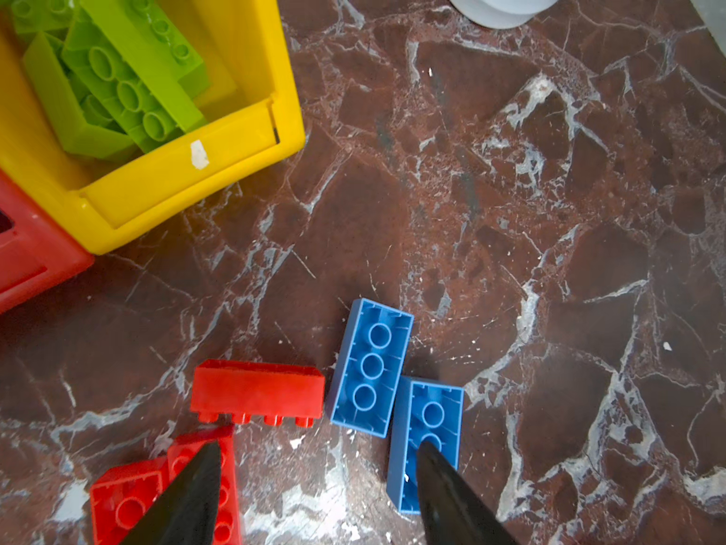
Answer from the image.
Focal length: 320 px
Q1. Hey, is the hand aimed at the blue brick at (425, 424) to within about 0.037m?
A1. No

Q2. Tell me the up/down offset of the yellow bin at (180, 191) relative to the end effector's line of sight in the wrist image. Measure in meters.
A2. Up 0.055m

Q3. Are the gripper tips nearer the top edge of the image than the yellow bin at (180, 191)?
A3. No

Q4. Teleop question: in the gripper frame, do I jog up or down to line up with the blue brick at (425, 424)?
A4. Down

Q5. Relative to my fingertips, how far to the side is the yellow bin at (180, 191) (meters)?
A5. Left 0.067m

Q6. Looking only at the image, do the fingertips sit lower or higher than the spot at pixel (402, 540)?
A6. Higher

